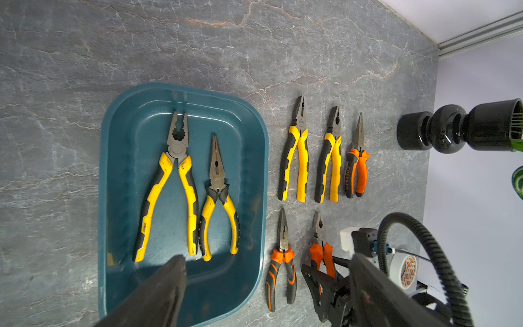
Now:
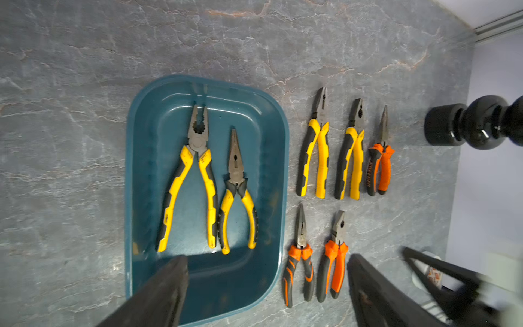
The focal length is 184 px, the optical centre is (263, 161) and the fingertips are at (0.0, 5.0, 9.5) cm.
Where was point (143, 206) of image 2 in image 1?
[119, 216]
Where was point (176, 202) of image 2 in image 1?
[154, 210]
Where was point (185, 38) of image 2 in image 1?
[164, 46]
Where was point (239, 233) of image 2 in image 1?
[221, 239]
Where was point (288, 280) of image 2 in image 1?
[271, 284]
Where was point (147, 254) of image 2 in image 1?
[123, 264]
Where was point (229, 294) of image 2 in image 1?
[211, 302]
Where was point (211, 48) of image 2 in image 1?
[191, 55]
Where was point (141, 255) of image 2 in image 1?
[117, 266]
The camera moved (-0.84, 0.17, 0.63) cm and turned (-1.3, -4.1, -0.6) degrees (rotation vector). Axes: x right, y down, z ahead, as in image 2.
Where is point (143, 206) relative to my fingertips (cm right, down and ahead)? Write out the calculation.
Match in image 1: (119, 216)
Lens distortion: small
Without the rotation = (119, 216) rotated by (1.3, 4.1, 0.6) degrees = (139, 207)
Parallax in x = 139 - 143 = -4 px, too small to triangulate
Depth by eye ~ 19.6 cm
Right of the camera ~ -12.9 cm
Down from the camera ~ 4.6 cm
Offset = (right, down, depth) - fingertips = (-12.9, 4.6, 19.6) - (0.0, 5.0, 9.5) = (-12.9, -0.4, 10.1) cm
Would closing now pinch that exact spot? no
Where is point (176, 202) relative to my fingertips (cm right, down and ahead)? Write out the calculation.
Match in image 1: (154, 210)
Lens distortion: small
Without the rotation = (154, 210) rotated by (1.3, 4.1, 0.6) degrees = (171, 203)
Parallax in x = 171 - 176 = -5 px, too small to triangulate
Depth by eye ~ 24.0 cm
Right of the camera ~ -11.5 cm
Down from the camera ~ 5.1 cm
Offset = (right, down, depth) - fingertips = (-11.5, 5.1, 24.0) - (0.0, 5.0, 9.5) = (-11.5, 0.1, 14.5) cm
Would closing now pinch that exact spot? no
